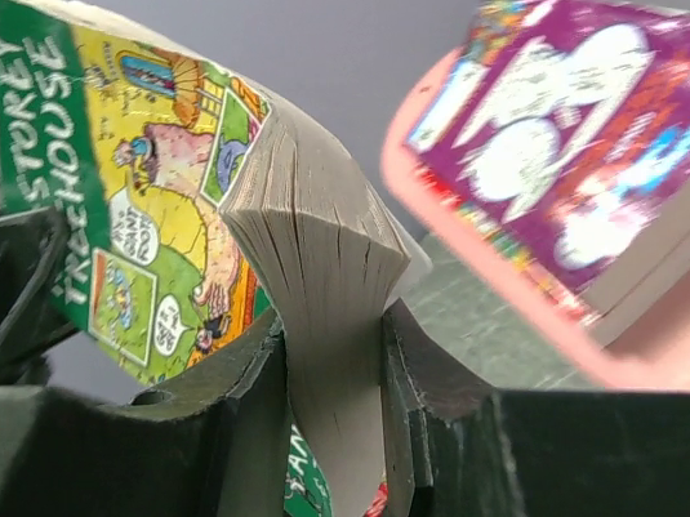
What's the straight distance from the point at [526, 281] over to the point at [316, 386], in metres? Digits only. 0.194
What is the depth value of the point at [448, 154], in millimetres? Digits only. 330
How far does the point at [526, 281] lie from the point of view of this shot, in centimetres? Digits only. 28.4
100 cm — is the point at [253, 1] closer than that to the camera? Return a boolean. true
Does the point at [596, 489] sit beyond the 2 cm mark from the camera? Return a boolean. true
